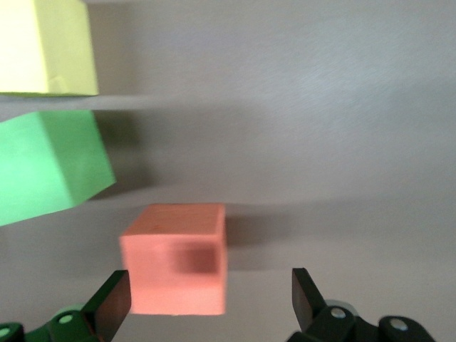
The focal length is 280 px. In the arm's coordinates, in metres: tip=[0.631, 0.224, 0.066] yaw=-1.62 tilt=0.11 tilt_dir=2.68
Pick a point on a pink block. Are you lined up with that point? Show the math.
Pink block: pixel (173, 246)
Going straight down, the gripper lands at: (212, 265)
Offset right in the image ≈ -0.024 m
Offset up in the image ≈ 0.013 m
Image right, in the arm's axes = (cos(yaw), sin(yaw)) = (cos(-1.62), sin(-1.62)) = (-0.049, -0.999)
Image up, in the arm's axes = (-sin(yaw), cos(yaw)) = (0.999, -0.049)
Move = offset right · image right + offset up · image up = -0.024 · (-0.049, -0.999) + 0.013 · (0.999, -0.049) = (0.014, 0.023) m
Goal = tip + move = (0.631, 0.224) + (0.014, 0.023) = (0.645, 0.247) m
Length of the move = √(0.014² + 0.023²) = 0.027 m
Lined up (within 0.02 m)? 0.027 ≥ 0.02, so no
